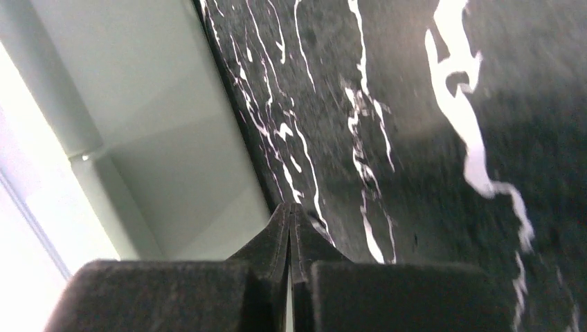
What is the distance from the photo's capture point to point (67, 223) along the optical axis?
179mm

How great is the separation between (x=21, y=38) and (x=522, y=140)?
21.6 centimetres

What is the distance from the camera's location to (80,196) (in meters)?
0.169

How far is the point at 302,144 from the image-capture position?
16.1 centimetres

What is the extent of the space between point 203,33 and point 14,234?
17.5cm

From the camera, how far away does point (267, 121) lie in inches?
7.40

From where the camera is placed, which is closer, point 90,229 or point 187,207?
point 90,229

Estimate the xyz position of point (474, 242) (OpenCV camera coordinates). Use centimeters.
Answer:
(5.6, 2.3, 9.2)

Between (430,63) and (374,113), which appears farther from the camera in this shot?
(374,113)

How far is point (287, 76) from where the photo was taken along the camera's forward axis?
5.73 inches

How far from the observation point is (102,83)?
0.566ft

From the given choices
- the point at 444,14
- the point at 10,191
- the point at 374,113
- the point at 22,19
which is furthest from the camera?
the point at 10,191

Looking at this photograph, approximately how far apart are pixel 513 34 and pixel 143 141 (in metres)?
0.188

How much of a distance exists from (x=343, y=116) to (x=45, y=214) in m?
0.186

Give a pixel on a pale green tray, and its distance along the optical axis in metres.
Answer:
[138, 104], 0.184 metres

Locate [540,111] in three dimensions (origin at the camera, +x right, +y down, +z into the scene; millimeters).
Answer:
(52, -12, 63)

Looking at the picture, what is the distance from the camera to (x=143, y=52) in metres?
0.184

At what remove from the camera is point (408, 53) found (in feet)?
0.276
